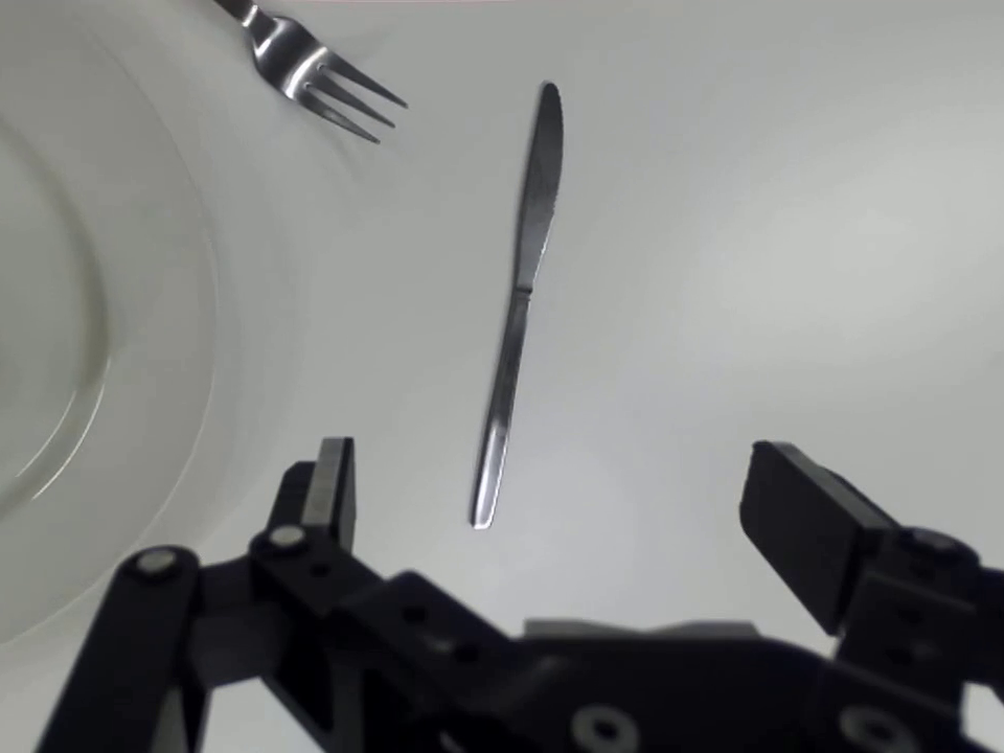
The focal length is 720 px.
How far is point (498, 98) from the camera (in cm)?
31.2
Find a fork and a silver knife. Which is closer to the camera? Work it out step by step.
Fork: at (301, 68), depth: about 27.6 cm
Silver knife: at (521, 293), depth: about 33.5 cm
Depths: 27.6 < 33.5
Closer to the camera: fork
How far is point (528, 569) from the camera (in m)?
0.37
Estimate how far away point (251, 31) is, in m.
0.27
